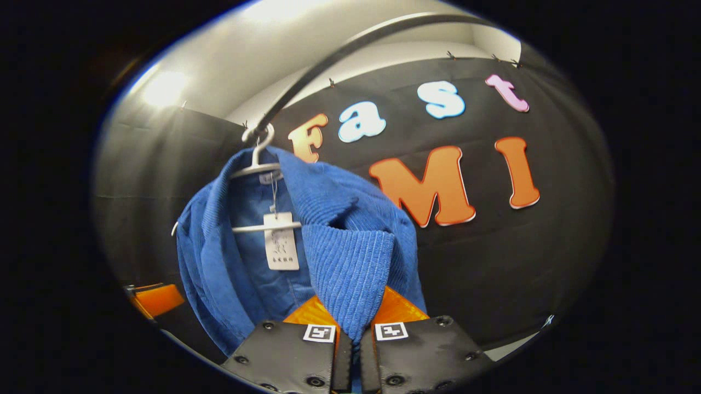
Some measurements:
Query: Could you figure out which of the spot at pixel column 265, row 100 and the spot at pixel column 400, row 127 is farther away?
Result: Checking the spot at pixel column 265, row 100 against the spot at pixel column 400, row 127, the farther from the camera turns out to be the spot at pixel column 265, row 100.
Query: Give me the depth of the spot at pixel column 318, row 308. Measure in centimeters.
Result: In camera coordinates, the spot at pixel column 318, row 308 has a depth of 8.9 cm.
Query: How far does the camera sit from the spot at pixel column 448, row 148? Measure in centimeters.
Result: The camera sees the spot at pixel column 448, row 148 at a depth of 58.8 cm.
